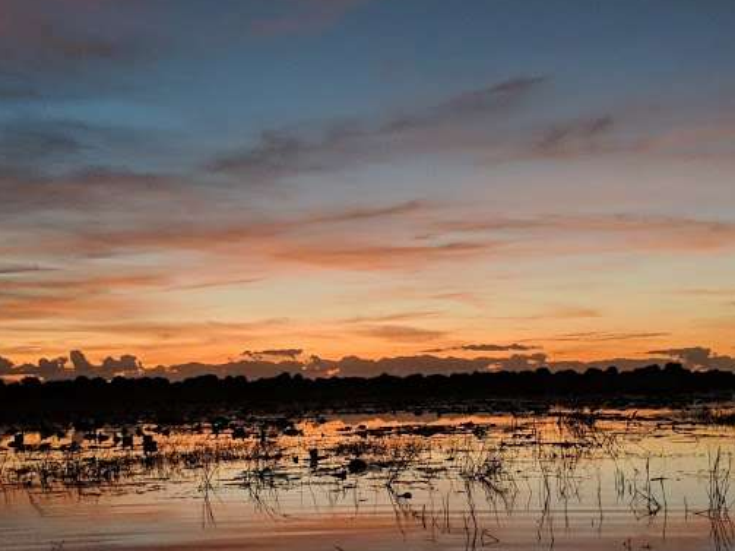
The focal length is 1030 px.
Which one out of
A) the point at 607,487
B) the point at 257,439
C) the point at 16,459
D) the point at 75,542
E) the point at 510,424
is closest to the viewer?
the point at 75,542

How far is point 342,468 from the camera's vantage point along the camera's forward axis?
23.7 m

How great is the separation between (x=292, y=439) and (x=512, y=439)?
6951 millimetres

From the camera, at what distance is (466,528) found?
15.4 meters

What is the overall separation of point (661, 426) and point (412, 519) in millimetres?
22555

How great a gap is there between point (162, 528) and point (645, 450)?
15214mm

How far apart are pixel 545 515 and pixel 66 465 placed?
42.9 ft

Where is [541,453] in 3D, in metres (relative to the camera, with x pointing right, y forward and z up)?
(4.51, 26.63, -4.65)

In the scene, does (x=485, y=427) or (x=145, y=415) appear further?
(x=145, y=415)

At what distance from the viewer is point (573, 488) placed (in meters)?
19.7

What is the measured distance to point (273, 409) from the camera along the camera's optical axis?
53.5m

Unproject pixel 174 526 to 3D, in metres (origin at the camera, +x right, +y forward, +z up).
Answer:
(-3.06, 16.07, -4.00)

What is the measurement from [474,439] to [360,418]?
1382 centimetres

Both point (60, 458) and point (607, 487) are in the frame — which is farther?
point (60, 458)

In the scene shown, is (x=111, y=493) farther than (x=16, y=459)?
No

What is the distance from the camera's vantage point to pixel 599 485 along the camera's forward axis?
1993 cm

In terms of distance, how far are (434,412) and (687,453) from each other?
79.7 feet

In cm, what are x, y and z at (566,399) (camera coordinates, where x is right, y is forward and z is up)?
(1251, 6486, -789)

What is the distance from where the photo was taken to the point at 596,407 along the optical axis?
53.2 meters

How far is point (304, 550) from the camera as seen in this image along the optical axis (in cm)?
1403

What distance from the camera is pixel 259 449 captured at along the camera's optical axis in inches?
1129

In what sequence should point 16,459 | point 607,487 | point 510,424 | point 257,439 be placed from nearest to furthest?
point 607,487 < point 16,459 < point 257,439 < point 510,424

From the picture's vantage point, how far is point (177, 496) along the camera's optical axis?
1953 centimetres
